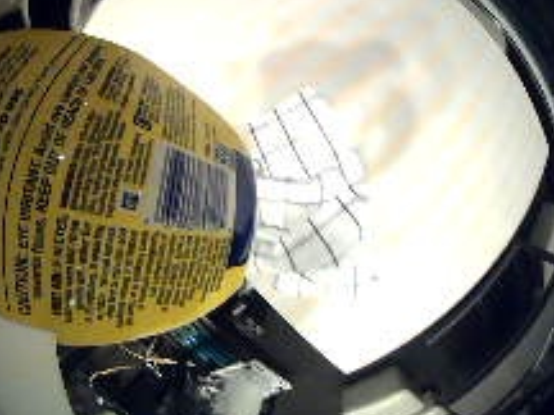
Can you tell how far the point at (x=334, y=260) is from the camera? [m] Leave out the unit. -> 0.265
Check whether the point at (x=321, y=78) lies at a greater depth than the point at (x=183, y=344). -> no
Which of these is closer to the viewer: the point at (x=275, y=295) or the point at (x=178, y=362)? -> point at (x=275, y=295)
Estimate the distance that separates the point at (x=321, y=78) and the point at (x=334, y=260). [m] Leave out the unit. -> 0.322
Guess how far the point at (x=150, y=52) is from the lens. [m] Leave out the unit. -> 0.344
What distance is the point at (x=216, y=26) from the camera at? [m] Leave out the unit. -> 0.320
How far are the point at (x=183, y=344) and the point at (x=275, y=295) from each other? [m] Leave out the unit. -> 0.276
Determine the distance from the point at (x=150, y=52) to the point at (x=216, y=26). [m] Leave out the unit. -> 0.200
